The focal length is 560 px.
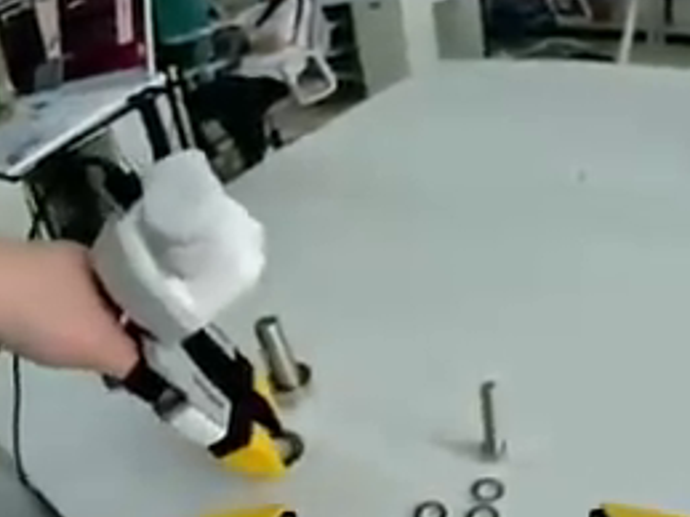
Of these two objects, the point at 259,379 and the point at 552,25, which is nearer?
the point at 259,379

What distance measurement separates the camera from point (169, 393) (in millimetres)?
275

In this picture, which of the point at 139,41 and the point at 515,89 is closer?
the point at 139,41

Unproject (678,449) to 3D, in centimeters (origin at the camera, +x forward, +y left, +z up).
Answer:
(28.1, -19.5, -11.5)

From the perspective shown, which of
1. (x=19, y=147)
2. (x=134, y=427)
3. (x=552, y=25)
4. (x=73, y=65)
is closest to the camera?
(x=134, y=427)

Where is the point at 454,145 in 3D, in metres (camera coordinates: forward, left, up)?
(0.764, -0.150, 0.158)

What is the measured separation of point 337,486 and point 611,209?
39.7 centimetres

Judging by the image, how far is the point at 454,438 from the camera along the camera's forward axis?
0.337 m

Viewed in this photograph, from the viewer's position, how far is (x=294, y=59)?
265.8 cm

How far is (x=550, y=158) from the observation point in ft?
2.187

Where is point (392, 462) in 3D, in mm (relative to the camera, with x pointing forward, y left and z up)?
(332, -28, -126)

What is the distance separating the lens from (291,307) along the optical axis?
0.506m

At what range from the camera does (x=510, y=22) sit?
4.147 meters

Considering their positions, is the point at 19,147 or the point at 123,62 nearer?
the point at 19,147

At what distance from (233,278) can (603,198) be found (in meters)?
0.446

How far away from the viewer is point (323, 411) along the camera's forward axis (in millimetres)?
385

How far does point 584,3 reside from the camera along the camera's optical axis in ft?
12.947

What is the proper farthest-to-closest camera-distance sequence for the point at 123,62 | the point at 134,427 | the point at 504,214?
the point at 123,62 > the point at 504,214 > the point at 134,427

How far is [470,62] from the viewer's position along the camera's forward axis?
120.3cm

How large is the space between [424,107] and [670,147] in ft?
1.439

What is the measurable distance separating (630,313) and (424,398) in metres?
0.175

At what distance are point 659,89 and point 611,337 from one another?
69.4 cm

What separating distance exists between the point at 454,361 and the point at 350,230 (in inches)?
9.58
